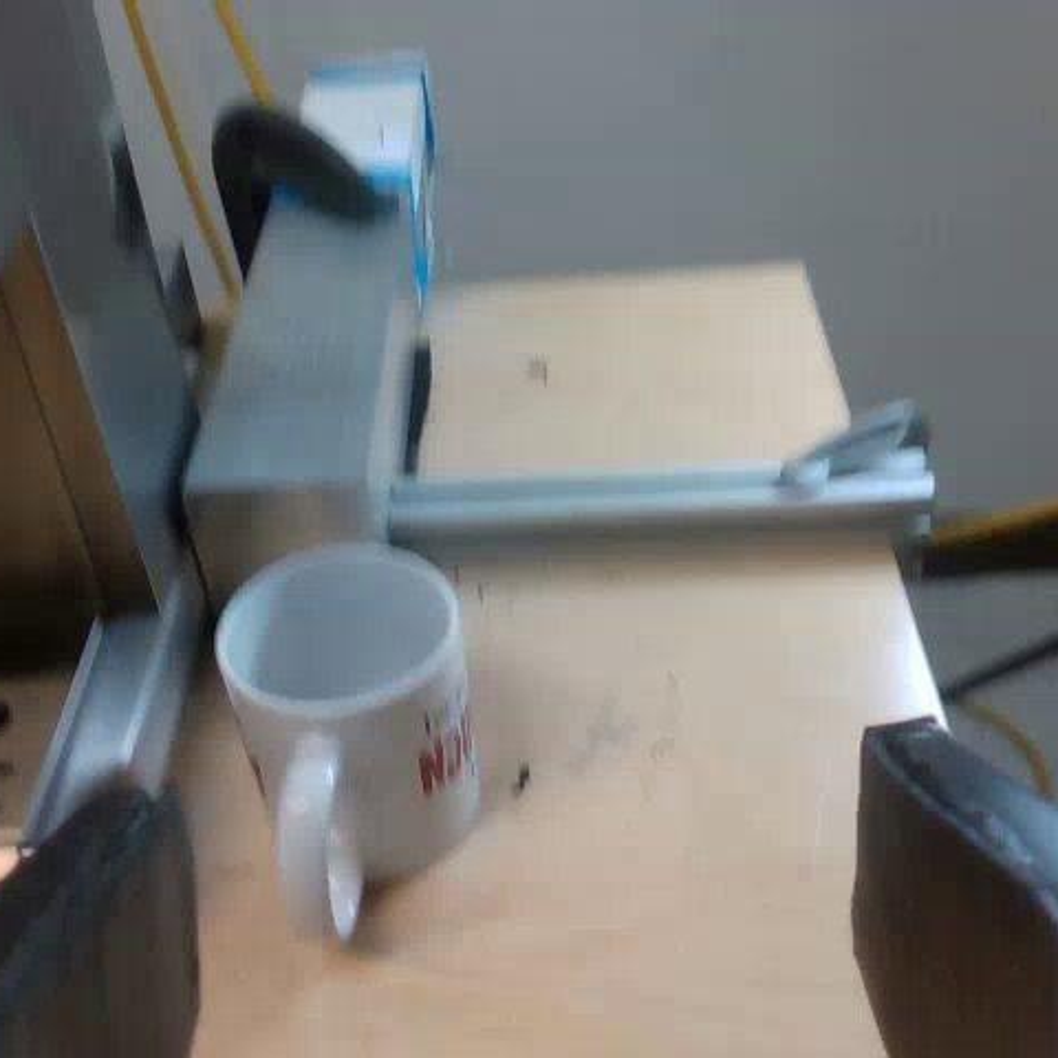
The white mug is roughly 3.0 in across.
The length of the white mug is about 4.8 in.
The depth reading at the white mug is 16.8 in.
